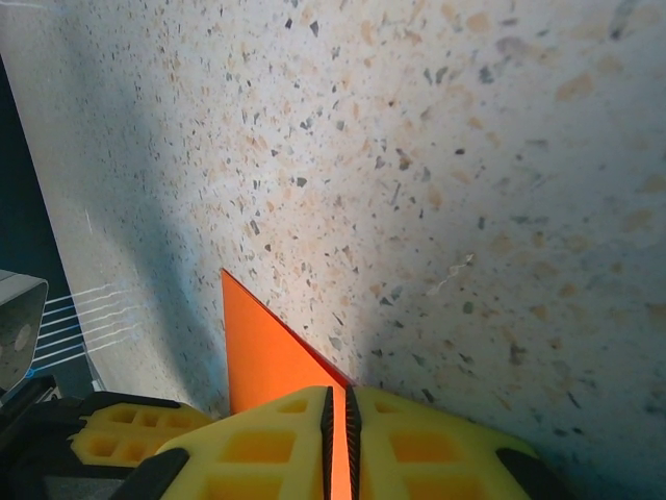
Need depth of point (306, 305) from the camera. Round it. -> 0.11 metres, roughly.
In this picture, how far from the camera is point (141, 442)? Round it. -> Depth: 0.16 metres.
I'd like the distance from the camera to point (334, 232). Round it. -> 0.09 metres, roughly.
how much deeper in the frame is point (199, 311) than point (506, 426)
Round it. -> It's 0.11 metres farther away.
